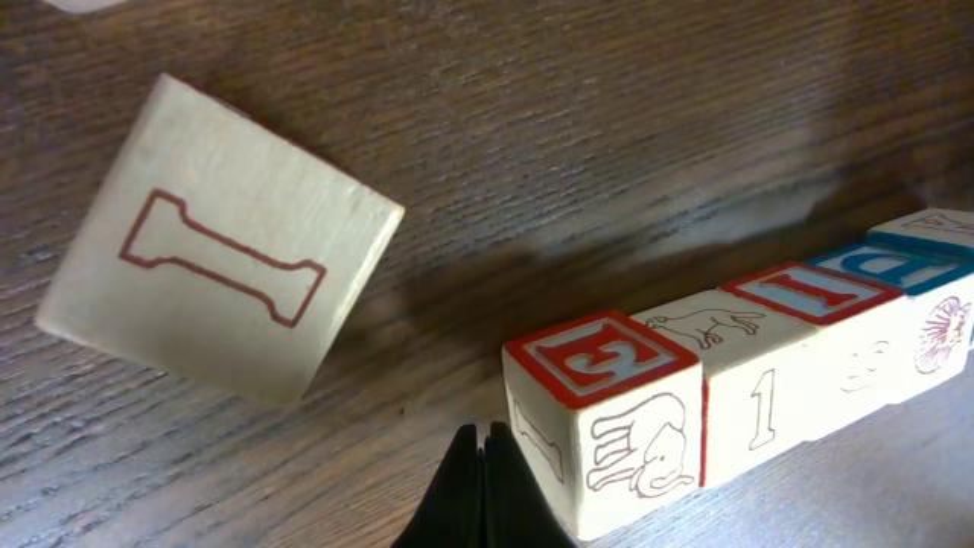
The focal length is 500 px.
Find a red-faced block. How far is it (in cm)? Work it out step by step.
Position in the image: (603, 381)
Opposite edges: (581, 319), (645, 513)
Size in pixels = sqrt((645 - 581)^2 + (513 - 319)^2) = 204 px
Real size: about 4.1 cm
Depth = focal length * real size / size in pixels = 500 * 4.1 / 204 = 10.0 cm
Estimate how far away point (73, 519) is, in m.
0.087
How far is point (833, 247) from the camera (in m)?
0.144
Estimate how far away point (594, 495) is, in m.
0.092
